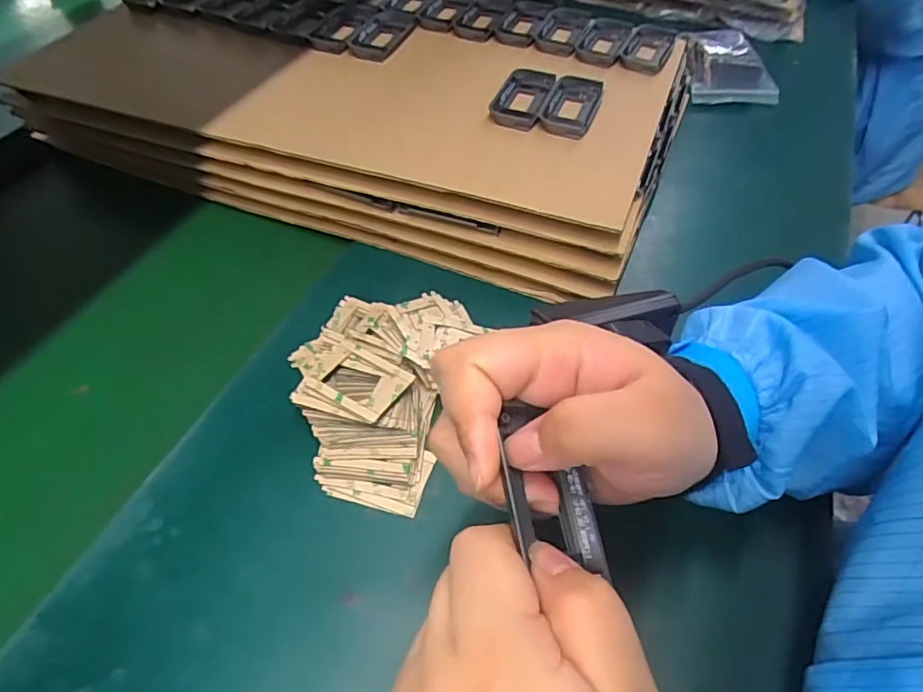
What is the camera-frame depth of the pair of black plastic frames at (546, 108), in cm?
43.7
